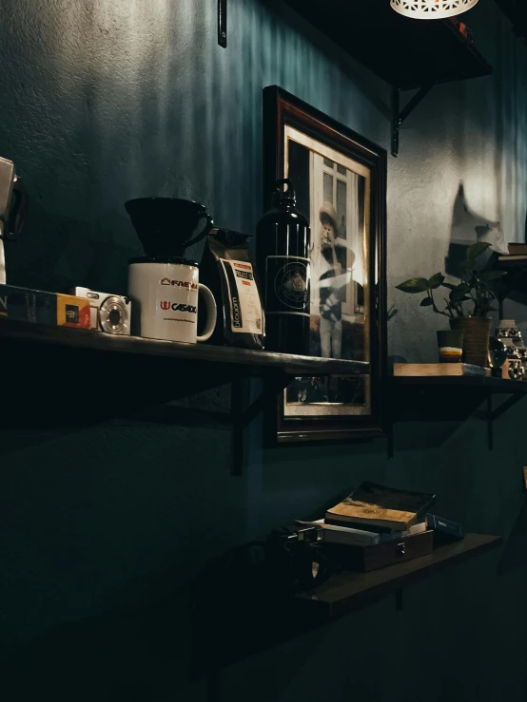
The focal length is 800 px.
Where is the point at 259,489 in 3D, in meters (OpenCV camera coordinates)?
(-0.01, 0.33, 1.92)

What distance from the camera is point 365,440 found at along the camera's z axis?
2424 millimetres

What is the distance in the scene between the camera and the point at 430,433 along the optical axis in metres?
2.86

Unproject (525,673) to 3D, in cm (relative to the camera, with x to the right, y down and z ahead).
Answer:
(121, 149, 370)

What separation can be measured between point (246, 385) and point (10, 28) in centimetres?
90

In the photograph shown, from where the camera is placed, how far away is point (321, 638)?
2.19 m

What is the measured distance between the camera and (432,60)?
2.46m

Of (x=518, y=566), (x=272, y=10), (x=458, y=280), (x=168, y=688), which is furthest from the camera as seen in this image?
(x=518, y=566)

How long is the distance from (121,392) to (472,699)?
2357 mm

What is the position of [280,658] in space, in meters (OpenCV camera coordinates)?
(0.04, 0.76, 1.99)

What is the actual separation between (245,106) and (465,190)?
5.05 ft

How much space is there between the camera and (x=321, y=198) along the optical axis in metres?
2.20

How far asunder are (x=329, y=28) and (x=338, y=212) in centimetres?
52

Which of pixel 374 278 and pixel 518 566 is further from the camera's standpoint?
pixel 518 566

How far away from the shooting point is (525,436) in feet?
12.4

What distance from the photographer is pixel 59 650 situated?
1.37m

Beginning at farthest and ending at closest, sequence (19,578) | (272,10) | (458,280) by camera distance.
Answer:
(458,280) > (272,10) > (19,578)

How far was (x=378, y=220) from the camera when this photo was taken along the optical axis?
248 centimetres

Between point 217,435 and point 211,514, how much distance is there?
6.7 inches

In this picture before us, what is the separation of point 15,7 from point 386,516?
1431 millimetres

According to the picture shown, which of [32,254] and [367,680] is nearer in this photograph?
[32,254]

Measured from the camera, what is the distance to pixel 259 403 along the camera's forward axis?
1.81m

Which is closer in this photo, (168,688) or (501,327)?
(168,688)
